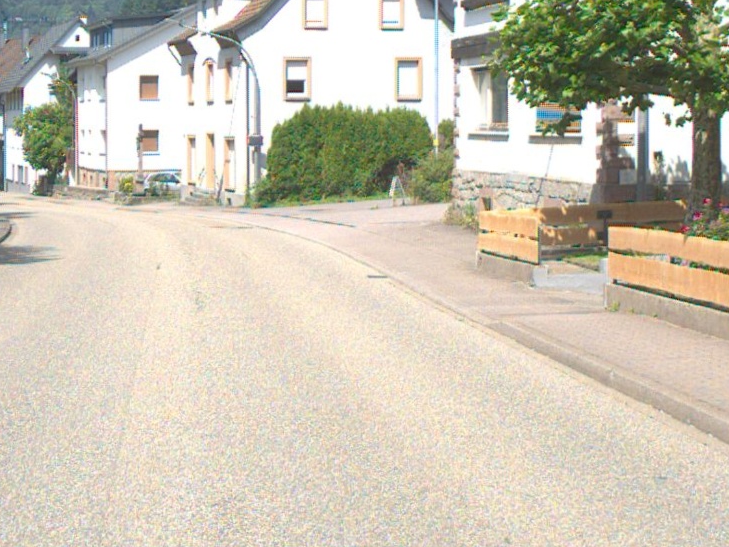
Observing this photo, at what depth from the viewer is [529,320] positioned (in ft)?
53.8

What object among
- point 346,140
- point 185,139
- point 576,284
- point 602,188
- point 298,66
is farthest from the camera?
point 185,139

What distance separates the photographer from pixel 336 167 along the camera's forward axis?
63562 mm

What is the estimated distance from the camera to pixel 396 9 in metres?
69.3

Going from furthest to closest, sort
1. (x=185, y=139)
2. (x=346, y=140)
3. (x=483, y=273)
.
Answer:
(x=185, y=139)
(x=346, y=140)
(x=483, y=273)

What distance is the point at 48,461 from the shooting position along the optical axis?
345 inches

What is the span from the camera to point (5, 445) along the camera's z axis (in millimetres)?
9269

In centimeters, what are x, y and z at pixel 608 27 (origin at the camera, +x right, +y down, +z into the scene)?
(319, -308, 2137)

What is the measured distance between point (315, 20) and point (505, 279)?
46.9 meters

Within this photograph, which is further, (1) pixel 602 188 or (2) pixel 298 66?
(2) pixel 298 66

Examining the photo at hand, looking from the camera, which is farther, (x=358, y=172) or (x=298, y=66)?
(x=298, y=66)

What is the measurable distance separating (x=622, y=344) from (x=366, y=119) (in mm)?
50378

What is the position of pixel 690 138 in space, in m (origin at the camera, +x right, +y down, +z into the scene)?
(5.49, -2.19, 27.82)

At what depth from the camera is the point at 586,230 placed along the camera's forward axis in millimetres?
25599

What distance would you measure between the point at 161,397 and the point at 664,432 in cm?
336

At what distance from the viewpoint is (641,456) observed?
9351mm

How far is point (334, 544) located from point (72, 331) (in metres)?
9.43

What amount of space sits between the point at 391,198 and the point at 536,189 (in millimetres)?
21411

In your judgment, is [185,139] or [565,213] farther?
[185,139]

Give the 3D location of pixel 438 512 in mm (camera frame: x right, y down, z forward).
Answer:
(337, 1051, 7601)

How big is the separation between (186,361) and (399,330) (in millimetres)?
3810

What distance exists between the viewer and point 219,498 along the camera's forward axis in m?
7.71

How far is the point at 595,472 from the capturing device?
29.1ft
